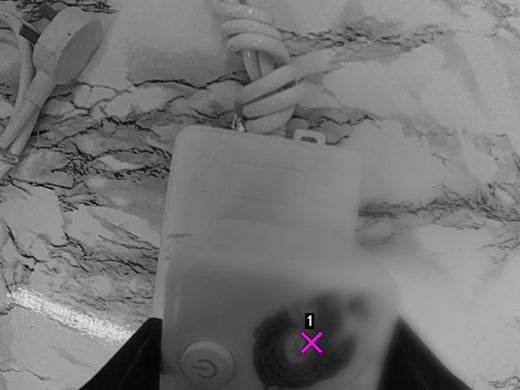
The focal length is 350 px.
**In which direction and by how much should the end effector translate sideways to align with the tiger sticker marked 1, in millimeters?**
11 millimeters right

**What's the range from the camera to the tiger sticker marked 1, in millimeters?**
~68 millimeters

